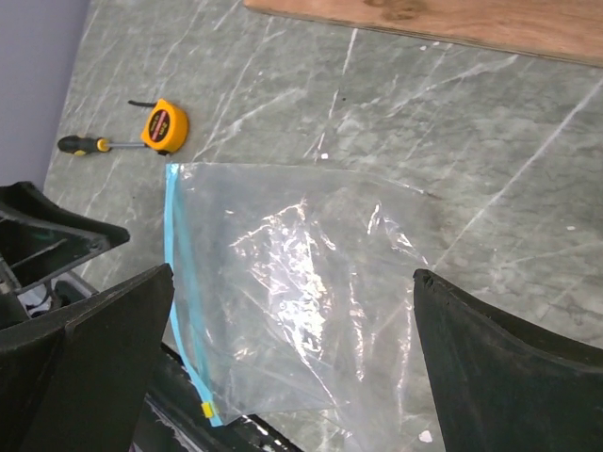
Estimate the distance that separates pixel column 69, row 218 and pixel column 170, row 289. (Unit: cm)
Around 30.7 cm, point to point.
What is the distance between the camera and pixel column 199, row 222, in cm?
The depth is 46.1 cm.
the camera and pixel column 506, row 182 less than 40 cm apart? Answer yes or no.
yes
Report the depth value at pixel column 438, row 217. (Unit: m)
The depth is 0.313 m.
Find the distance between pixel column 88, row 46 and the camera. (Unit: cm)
Looks like 63.9 cm.
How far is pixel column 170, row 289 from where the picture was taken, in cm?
I'd estimate 15.1 cm.
